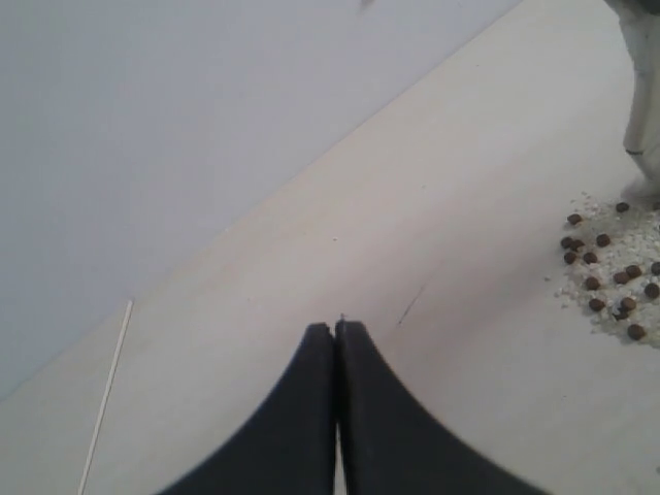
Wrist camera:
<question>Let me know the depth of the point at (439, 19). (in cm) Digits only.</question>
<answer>63.3</answer>
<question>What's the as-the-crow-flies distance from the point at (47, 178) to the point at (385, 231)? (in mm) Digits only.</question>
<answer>424</answer>
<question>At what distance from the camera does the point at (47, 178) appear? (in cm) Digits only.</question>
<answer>62.1</answer>
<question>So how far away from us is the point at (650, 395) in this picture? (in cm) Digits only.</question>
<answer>24.4</answer>
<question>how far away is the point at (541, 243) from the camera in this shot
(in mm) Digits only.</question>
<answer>348</answer>
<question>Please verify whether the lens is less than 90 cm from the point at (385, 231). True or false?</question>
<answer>True</answer>
